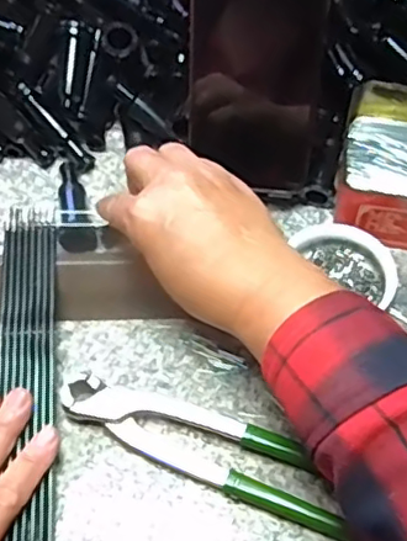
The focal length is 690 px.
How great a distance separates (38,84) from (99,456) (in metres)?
0.253

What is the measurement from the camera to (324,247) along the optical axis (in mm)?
448

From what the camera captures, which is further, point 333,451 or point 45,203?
point 45,203

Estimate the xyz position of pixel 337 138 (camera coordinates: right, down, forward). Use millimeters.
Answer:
(92, -89, 482)

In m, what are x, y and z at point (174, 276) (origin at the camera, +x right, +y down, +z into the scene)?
(-0.015, 0.004, 0.359)

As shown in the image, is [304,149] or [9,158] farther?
[9,158]

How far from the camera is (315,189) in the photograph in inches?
18.42

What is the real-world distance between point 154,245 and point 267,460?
0.443ft

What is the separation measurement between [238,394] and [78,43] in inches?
9.92

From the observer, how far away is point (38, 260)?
1.374ft

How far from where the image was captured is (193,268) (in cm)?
35.4

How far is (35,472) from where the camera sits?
1.171 ft

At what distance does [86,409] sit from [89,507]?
54 millimetres

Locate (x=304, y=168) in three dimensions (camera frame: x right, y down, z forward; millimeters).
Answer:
(66, -65, 458)

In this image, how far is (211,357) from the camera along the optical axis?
1.373 ft

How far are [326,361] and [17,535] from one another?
187 mm

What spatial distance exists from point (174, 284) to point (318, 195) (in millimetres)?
153

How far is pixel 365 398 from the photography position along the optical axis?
0.959 ft

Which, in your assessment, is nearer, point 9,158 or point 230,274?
point 230,274

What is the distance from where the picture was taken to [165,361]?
41.8 centimetres

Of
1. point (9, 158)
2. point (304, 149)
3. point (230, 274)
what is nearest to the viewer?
point (230, 274)

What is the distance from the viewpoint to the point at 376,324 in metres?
0.314

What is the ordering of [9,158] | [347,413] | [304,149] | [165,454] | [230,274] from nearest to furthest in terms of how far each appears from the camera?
[347,413] < [230,274] < [165,454] < [304,149] < [9,158]
